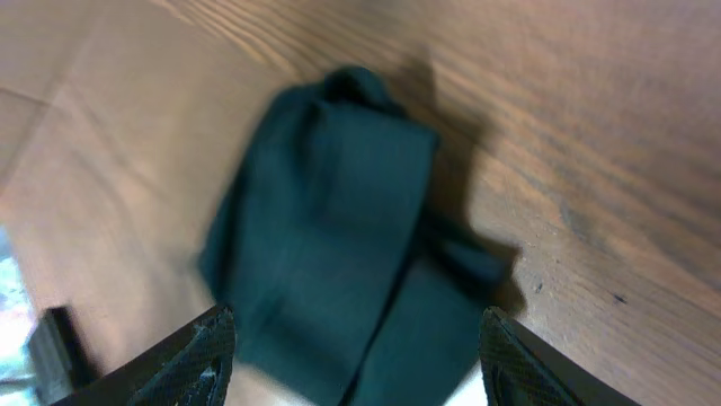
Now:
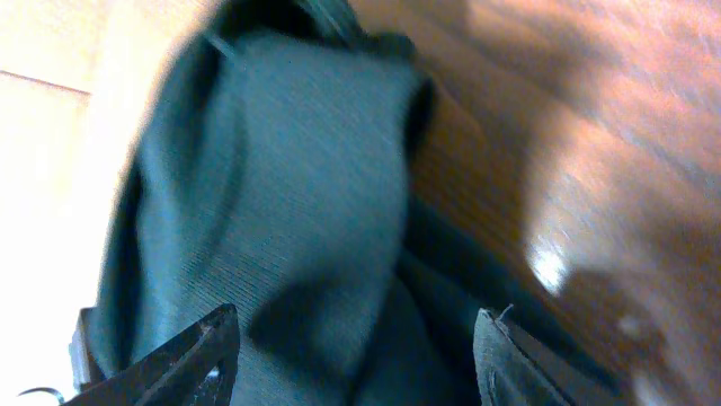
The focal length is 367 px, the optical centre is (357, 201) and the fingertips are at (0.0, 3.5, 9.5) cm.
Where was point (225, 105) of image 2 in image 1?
[321, 136]
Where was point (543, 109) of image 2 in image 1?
[472, 151]
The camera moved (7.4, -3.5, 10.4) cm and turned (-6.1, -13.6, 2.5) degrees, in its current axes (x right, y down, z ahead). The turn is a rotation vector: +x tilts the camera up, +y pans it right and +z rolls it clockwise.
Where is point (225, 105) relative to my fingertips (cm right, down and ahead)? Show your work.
Same point in image 1: (321, 136)
Lens distortion: small
Corrected for the turn = (321, 136) rotated by (6.1, 13.6, -2.5) degrees = (405, 94)
Disparity in x = 405 - 225 = 180 px
Pixels from centre = 405 - 357 = 48 px
Depth = (focal length * move right - pixels from centre * move ahead) / disparity = (367 * 7.4 - 48 * 10.4) / 180 = (2715.8 - 499.2) / 180 = 2216.6 / 180 = 12.3 cm
Right of the camera = (x - centre x) * depth / focal length = (225 - 357) * 12.3 / 367 = -4.4 cm
Down from the camera = (y - centre y) * depth / focal length = (105 - 201) * 12.3 / 367 = -3.2 cm
From the fingertips = (right, down, depth) - fingertips = (-4.4, -3.2, 12.3) - (0.0, 3.5, 9.5) = (-4.4, -6.7, 2.8) cm
Would closing now pinch that exact spot? no
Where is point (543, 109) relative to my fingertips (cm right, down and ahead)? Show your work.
Same point in image 1: (472, 151)
Lens distortion: small
Corrected for the turn = (472, 151) rotated by (6.1, 13.6, -2.5) degrees = (578, 94)
Disparity in x = 578 - 543 = 35 px
Pixels from centre = 578 - 357 = 221 px
Depth = (focal length * move right - pixels from centre * move ahead) / disparity = (367 * 7.4 - 221 * 10.4) / 35 = (2715.8 - 2298.4) / 35 = 417.4 / 35 = 11.9 cm
Right of the camera = (x - centre x) * depth / focal length = (543 - 357) * 11.9 / 367 = 6.0 cm
Down from the camera = (y - centre y) * depth / focal length = (109 - 201) * 11.9 / 367 = -3.0 cm
From the fingertips = (right, down, depth) - fingertips = (6.0, -3.0, 11.9) - (0.0, 3.5, 9.5) = (6.0, -6.5, 2.4) cm
Would closing now pinch that exact spot? no
